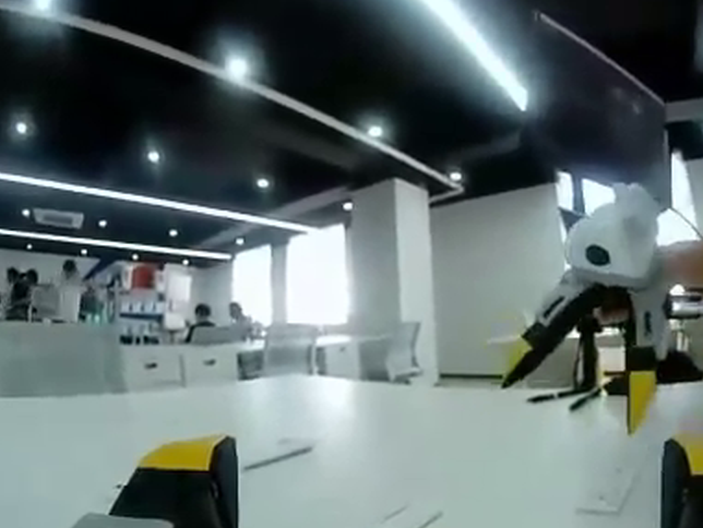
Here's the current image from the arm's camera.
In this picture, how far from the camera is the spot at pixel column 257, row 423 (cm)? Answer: Approx. 62.3 centimeters
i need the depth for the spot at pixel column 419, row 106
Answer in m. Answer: Approx. 3.342 meters
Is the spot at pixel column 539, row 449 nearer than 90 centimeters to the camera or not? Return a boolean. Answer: True
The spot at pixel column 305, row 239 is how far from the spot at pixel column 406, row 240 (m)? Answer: Approx. 1.933 meters
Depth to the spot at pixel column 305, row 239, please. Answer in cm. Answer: Approx. 600.5 centimeters
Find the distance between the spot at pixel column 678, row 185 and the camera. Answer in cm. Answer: Approx. 333.3 centimeters
